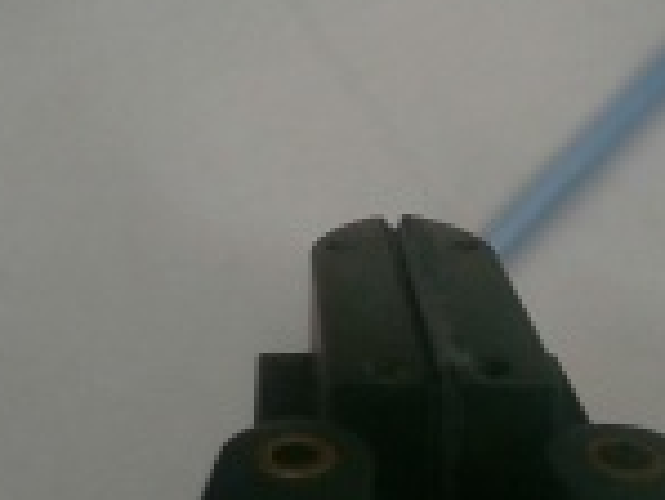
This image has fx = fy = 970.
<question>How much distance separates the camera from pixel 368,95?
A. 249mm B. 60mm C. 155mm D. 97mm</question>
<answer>C</answer>
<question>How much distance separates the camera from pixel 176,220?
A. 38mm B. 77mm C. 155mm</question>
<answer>C</answer>
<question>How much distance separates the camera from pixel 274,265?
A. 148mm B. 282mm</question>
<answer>A</answer>
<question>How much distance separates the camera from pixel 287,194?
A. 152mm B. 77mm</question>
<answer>A</answer>
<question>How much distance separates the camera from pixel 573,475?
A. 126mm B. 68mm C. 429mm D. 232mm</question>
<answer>B</answer>
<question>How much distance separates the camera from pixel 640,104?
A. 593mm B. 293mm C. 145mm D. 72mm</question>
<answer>C</answer>
